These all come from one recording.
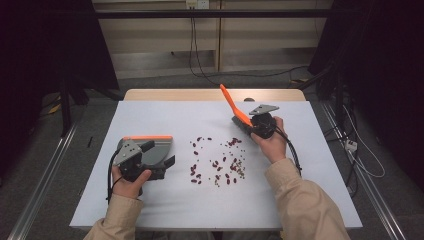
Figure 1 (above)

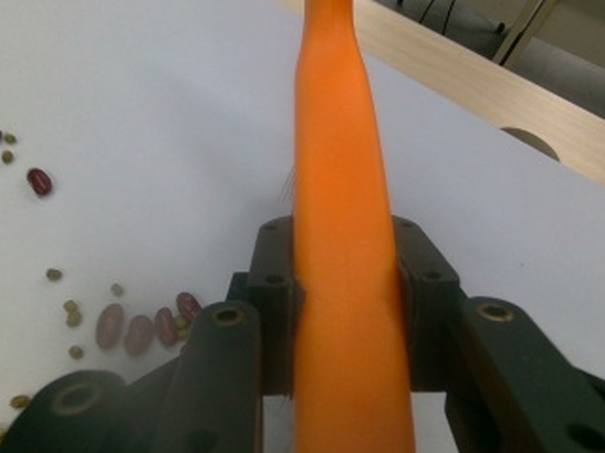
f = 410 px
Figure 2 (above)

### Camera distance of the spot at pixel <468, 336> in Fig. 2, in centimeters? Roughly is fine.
~7 centimeters

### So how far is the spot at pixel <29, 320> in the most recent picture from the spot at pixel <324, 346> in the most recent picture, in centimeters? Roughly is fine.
~13 centimeters

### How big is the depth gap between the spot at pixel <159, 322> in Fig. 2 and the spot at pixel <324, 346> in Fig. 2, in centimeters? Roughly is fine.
~8 centimeters

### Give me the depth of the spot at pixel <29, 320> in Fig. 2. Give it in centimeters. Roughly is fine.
~14 centimeters

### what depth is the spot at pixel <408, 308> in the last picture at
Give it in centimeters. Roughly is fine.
~8 centimeters

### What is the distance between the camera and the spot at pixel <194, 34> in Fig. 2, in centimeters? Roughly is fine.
~25 centimeters

